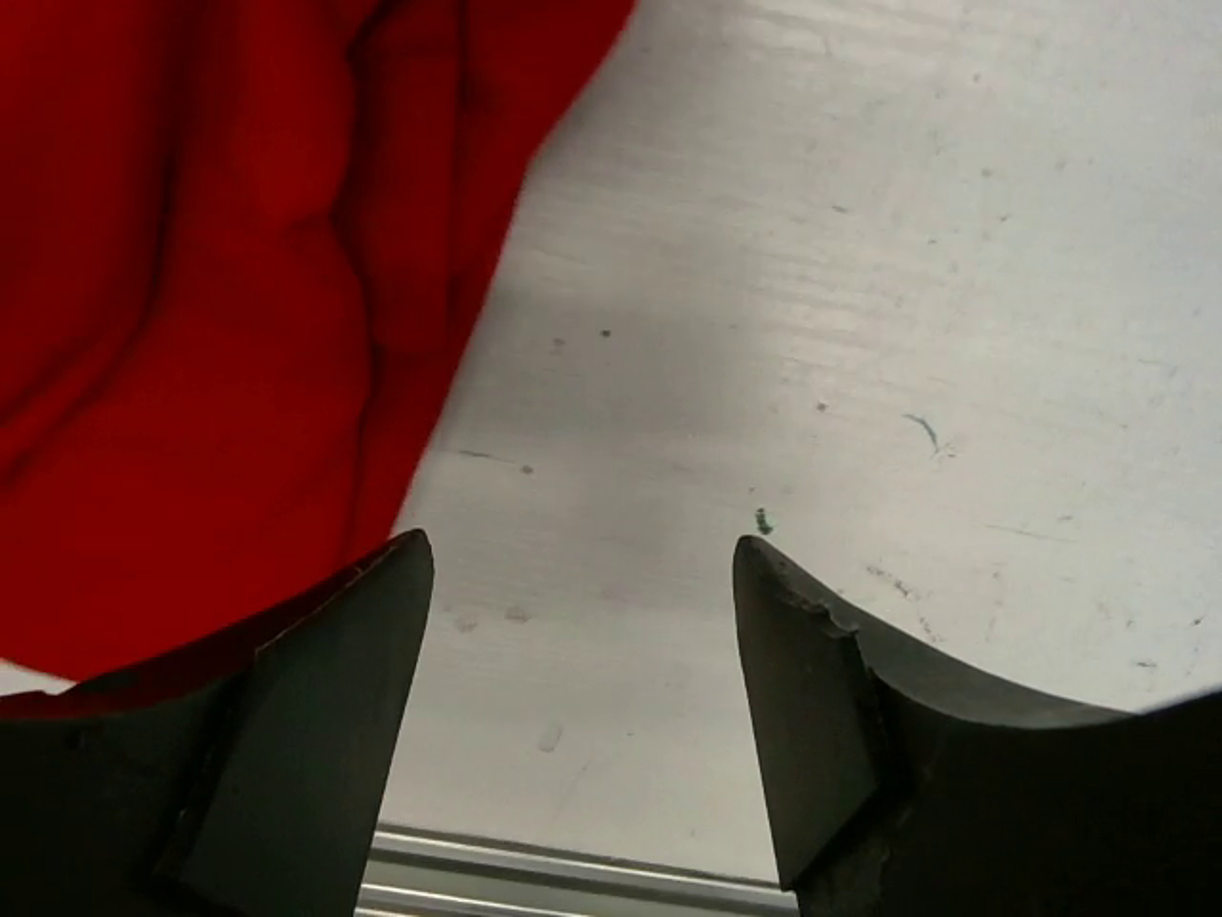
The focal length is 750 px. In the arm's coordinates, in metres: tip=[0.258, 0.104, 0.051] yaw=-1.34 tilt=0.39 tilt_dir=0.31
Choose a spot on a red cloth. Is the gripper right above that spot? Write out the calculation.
Red cloth: at (256, 191)
Going straight down, the gripper lands at: (591, 462)
Offset right in the image ≈ -0.064 m
Offset up in the image ≈ 0.063 m
Image right, in the arm's axes = (cos(yaw), sin(yaw)) = (cos(-1.34), sin(-1.34)) = (0.229, -0.973)
Image up, in the arm's axes = (-sin(yaw), cos(yaw)) = (0.973, 0.229)
Move = offset right × image right + offset up × image up = -0.064 × (0.229, -0.973) + 0.063 × (0.973, 0.229) = (0.047, 0.077) m
Target = tip + move = (0.258, 0.104) + (0.047, 0.077) = (0.305, 0.181) m
Distance to move = √(0.047² + 0.077²) = 0.090 m
Lined up (within 0.02 m)? 0.090 ≥ 0.02, so no
